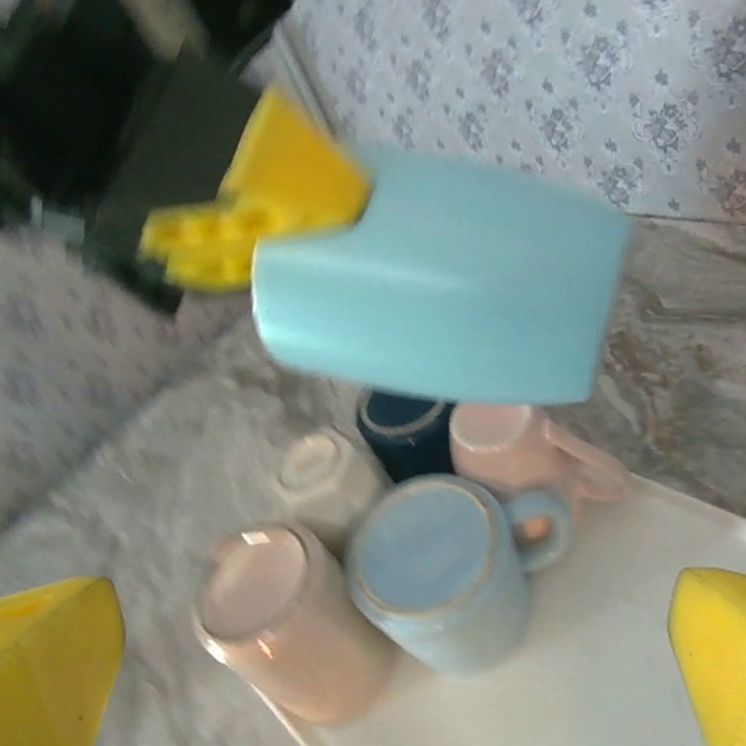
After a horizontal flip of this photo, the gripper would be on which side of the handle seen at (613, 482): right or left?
Right
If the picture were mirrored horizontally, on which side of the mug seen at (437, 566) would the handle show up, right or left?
Left
